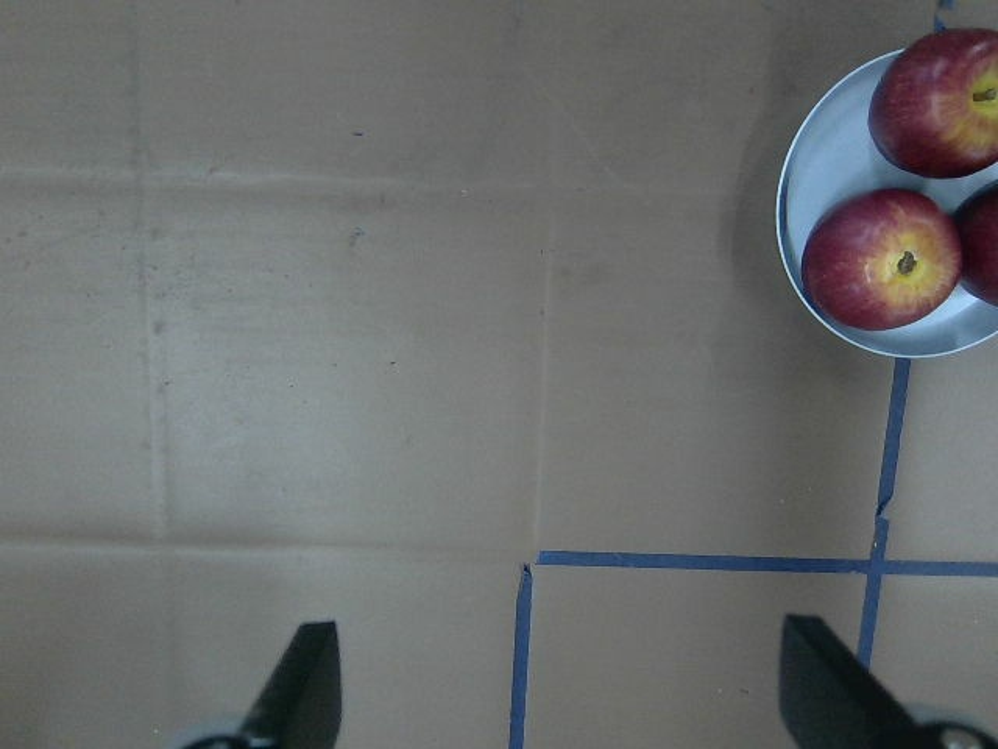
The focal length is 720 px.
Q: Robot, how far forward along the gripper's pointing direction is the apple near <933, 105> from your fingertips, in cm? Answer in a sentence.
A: Along the gripper's pointing direction, the apple near <933, 105> lies ahead of the fingertips by 23.2 cm.
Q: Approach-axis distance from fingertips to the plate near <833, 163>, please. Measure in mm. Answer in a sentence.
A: In the pointing direction, the distance still to close between the jaws and the plate near <833, 163> is 297 mm.
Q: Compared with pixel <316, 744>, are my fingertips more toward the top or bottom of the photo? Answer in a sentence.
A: The fingertips are nearer the top of the photo than pixel <316, 744>.
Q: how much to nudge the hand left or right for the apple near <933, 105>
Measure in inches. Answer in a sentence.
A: Compared with the fingertips, the apple near <933, 105> sits off to the side by 8.4 in right.
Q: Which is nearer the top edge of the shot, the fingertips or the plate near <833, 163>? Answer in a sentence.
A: The plate near <833, 163> is nearer the top of the shot than the fingertips.
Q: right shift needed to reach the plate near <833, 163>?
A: yes
